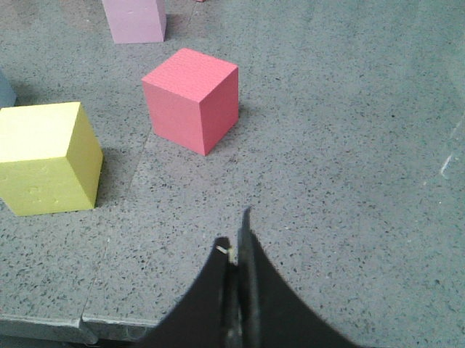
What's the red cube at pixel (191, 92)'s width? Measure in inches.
approx. 3.8 in

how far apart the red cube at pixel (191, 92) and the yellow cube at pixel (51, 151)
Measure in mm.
approx. 112 mm

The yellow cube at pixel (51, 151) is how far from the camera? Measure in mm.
approx. 245 mm

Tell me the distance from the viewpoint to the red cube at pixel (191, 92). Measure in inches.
approx. 11.4 in

